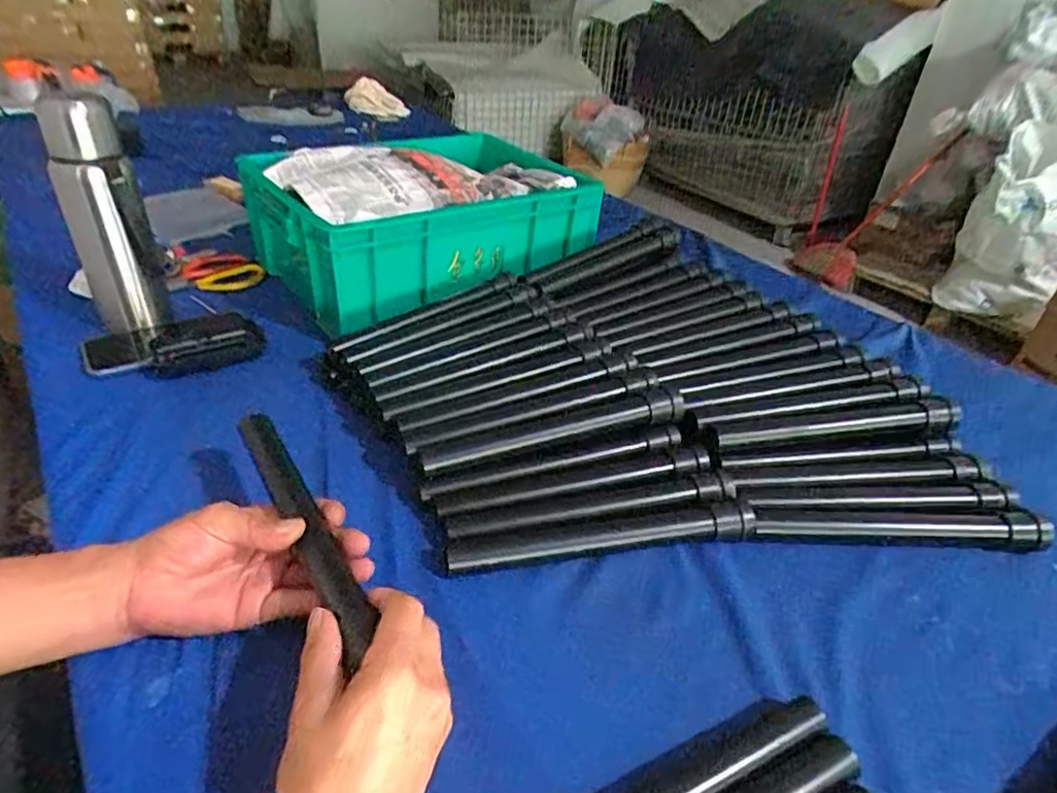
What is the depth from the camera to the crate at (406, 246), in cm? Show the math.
Edges: (252, 240), (602, 205)
True size parallel to the image plane ≈ 47.7 cm
Size in pixels = √((602 − 252)² + (240 − 205)²) = 352 px
Focal length ≈ 620 px
Depth = focal length × true size / size in pixels = 620 × 47.7 / 352 = 84.0 cm
